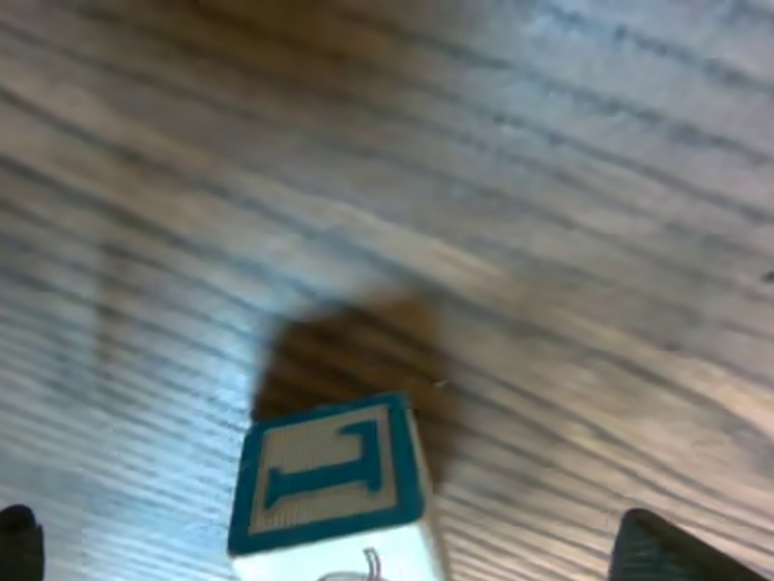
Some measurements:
gripper aperture needed for the blue-edged block? Don't use digits.
Answer:
three centimetres
Please tell me the depth of the blue-edged block as seen from the camera. Don't use digits.
Answer:
nine centimetres
